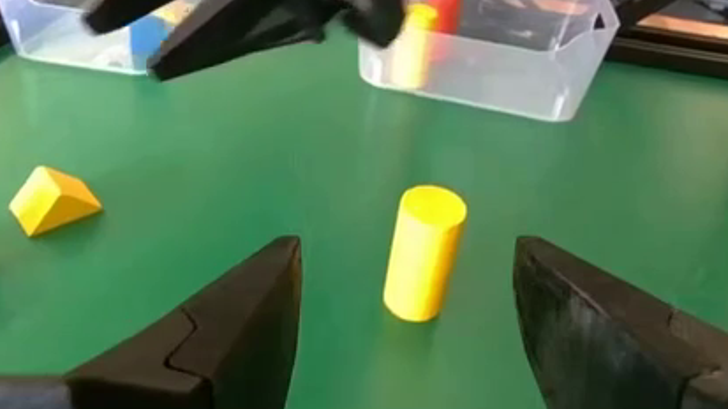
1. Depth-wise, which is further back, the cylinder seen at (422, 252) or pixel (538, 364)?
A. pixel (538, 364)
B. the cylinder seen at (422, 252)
B.
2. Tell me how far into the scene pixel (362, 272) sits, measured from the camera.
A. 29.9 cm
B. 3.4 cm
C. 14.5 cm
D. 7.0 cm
A.
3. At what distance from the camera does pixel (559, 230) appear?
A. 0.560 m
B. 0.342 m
B.
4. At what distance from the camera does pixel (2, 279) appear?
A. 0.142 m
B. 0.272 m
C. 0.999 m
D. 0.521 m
B.
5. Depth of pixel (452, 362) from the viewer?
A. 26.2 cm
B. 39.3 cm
A.
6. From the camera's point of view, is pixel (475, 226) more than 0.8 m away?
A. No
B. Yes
A.
